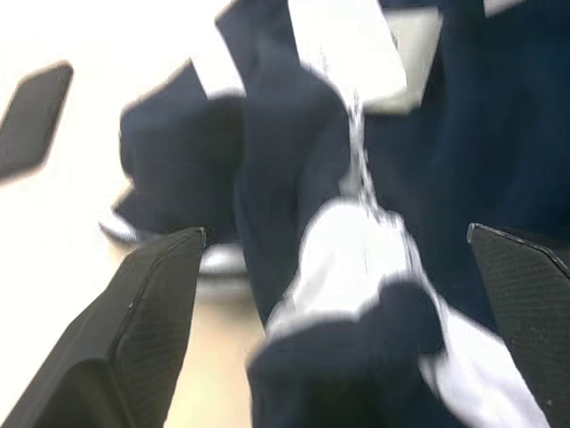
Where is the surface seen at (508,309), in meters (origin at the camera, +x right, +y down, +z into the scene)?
(0.050, 0.021, 0.085)

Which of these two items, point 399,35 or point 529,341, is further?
point 399,35

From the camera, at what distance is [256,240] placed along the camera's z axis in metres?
0.183

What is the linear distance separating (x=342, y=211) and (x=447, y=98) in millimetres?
80

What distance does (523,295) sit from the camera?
0.261 ft

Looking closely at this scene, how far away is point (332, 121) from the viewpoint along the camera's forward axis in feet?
0.608

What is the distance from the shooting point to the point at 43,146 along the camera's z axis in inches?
14.48

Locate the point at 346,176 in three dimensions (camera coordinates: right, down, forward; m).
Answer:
(0.028, -0.017, 0.176)

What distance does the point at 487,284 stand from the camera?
0.308ft

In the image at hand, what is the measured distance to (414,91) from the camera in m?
0.191

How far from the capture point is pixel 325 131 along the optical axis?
186mm

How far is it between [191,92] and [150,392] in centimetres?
16.7

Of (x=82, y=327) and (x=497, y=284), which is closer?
(x=82, y=327)

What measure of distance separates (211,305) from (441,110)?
15.4 cm

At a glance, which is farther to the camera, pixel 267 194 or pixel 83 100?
pixel 83 100

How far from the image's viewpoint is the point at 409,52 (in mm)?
196
